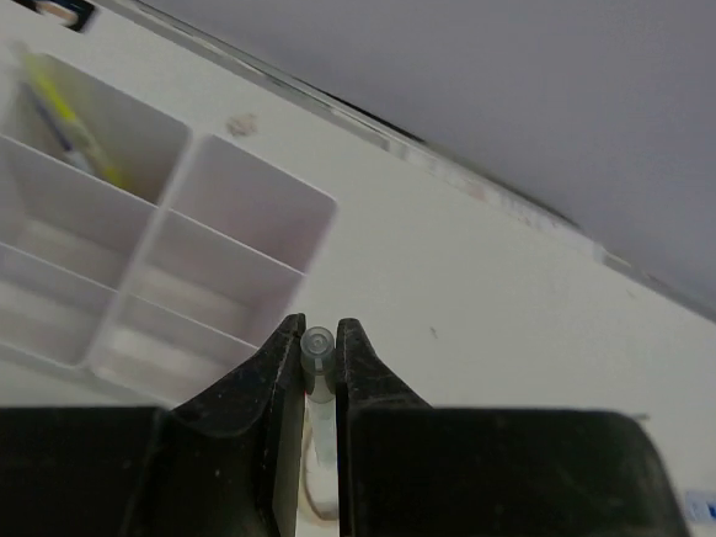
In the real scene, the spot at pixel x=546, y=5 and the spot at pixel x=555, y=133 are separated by 15 cm, point to point.
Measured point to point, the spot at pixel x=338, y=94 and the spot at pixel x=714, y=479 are 63 cm apart.
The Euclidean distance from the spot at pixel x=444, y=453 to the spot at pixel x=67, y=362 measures 37 cm.
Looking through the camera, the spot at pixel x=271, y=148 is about 45 cm away.
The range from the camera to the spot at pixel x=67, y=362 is 33 cm.
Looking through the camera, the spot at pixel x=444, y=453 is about 3 cm away.
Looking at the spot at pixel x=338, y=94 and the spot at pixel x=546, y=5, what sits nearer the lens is the spot at pixel x=546, y=5.
